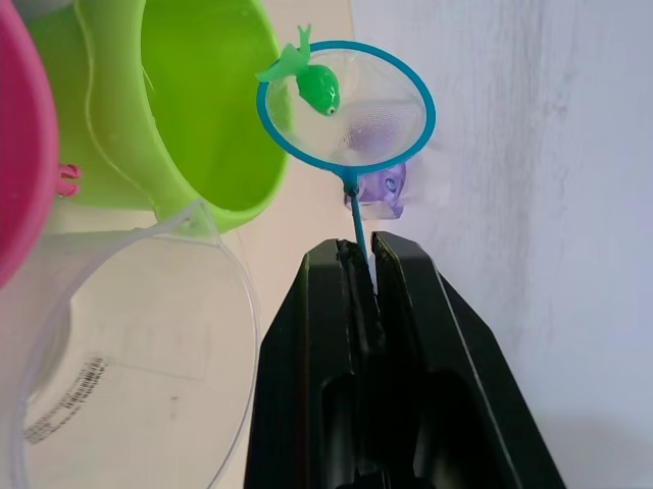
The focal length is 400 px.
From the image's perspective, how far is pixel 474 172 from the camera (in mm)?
676

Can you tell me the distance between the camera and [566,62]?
1.820 feet

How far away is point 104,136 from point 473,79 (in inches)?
23.20

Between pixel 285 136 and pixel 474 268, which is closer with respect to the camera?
pixel 285 136

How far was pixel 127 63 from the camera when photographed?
0.14 meters

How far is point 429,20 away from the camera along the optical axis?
58.1 cm

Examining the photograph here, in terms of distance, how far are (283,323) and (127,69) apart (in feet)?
0.39

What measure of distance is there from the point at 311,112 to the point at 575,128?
565mm

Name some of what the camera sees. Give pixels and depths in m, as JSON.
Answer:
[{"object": "little bright green plastic fish", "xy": [319, 90], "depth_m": 0.179}]

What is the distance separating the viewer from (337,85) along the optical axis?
182 mm

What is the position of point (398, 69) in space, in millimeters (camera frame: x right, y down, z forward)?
(33, -79, 182)

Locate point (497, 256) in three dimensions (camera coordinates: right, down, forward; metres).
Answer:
(0.314, 0.026, 0.728)

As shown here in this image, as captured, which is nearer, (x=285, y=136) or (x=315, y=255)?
(x=315, y=255)

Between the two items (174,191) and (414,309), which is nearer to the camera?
(414,309)

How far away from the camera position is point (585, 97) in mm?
563

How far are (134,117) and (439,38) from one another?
0.57 metres

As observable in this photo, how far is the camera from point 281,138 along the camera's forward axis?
0.17 meters

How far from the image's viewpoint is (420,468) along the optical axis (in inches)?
2.41
